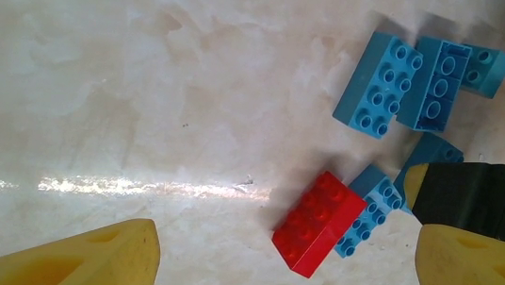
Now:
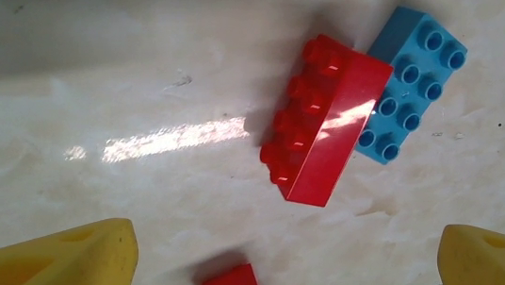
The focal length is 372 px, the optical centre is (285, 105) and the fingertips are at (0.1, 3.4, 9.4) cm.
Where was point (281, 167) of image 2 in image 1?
[292, 248]
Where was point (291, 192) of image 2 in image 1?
[295, 266]
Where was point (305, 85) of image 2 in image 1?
[316, 201]
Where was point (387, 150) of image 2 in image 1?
[348, 249]
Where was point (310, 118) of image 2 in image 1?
[316, 222]
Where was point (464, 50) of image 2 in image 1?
[401, 200]
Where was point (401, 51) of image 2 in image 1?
[370, 193]
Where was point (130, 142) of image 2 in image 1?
[203, 212]
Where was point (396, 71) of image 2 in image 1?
[365, 204]
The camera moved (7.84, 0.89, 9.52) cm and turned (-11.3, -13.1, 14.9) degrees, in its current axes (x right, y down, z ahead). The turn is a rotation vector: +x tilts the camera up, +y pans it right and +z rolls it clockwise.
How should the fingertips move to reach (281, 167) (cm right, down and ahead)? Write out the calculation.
Same point in image 1: (292, 248)
Lens distortion: small
Without the rotation = (292, 248) rotated by (11.3, 13.1, -14.9) degrees = (403, 156)
Parallax in x = 403 - 281 = 122 px
Pixels from centre = 403 - 285 = 118 px
Depth = (focal length * move right - pixels from centre * move ahead) / parallax = (372 * 7.84 - 118 * 9.52) / 122 = (2916.48 - 1123.36) / 122 = 1793.12 / 122 = 14.7 cm
Right of the camera = (x - centre x) * depth / focal length = (281 - 285) * 14.7 / 372 = -0.2 cm
Down from the camera = (y - centre y) * depth / focal length = (167 - 105) * 14.7 / 372 = 2.4 cm
Offset = (right, down, depth) - fingertips = (-0.2, 2.4, 14.7) - (0.1, 3.4, 9.4) = (-0.3, -1.0, 5.3) cm
Is that point where the fingertips would close? no
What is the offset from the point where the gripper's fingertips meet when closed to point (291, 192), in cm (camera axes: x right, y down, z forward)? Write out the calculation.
Same point in image 1: (295, 266)
Lens distortion: small
Without the rotation = (295, 266) rotated by (11.3, 13.1, -14.9) degrees = (410, 172)
Parallax in x = 410 - 291 = 119 px
Pixels from centre = 410 - 285 = 125 px
Depth = (focal length * move right - pixels from centre * move ahead) / parallax = (372 * 7.84 - 125 * 9.52) / 119 = (2916.48 - 1190) / 119 = 1726.48 / 119 = 14.5 cm
Right of the camera = (x - centre x) * depth / focal length = (291 - 285) * 14.5 / 372 = 0.2 cm
Down from the camera = (y - centre y) * depth / focal length = (192 - 105) * 14.5 / 372 = 3.4 cm
Offset = (right, down, depth) - fingertips = (0.2, 3.4, 14.5) - (0.1, 3.4, 9.4) = (0.1, 0.0, 5.1) cm
Is that point where the fingertips would close? no
